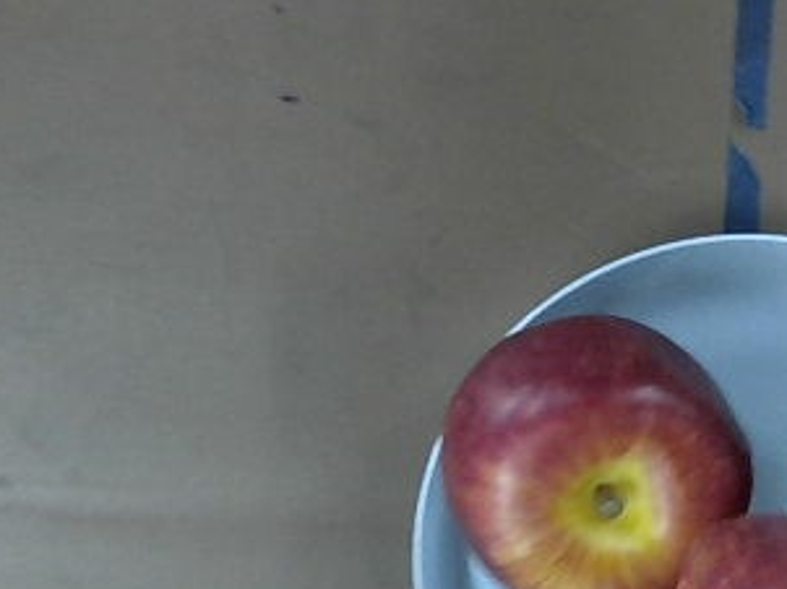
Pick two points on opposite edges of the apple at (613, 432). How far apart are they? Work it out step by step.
Actual span ≈ 7.0 cm
Endpoints: (500, 577), (680, 347)
Span in the image = √((680 - 500)² + (577 - 347)²) = 292 px
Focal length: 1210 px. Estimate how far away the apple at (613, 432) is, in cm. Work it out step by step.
Distance from the camera = focal length × actual span / span in the image = 1210 × 7.0 / 292 = 29.0 cm
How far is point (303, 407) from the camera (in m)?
0.347
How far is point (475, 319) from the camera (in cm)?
34.4
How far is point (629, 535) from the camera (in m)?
0.283
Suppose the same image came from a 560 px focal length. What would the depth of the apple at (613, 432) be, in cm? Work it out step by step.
Distance from the camera = focal length × actual span / span in the image = 560 × 7.0 / 292 = 13.4 cm
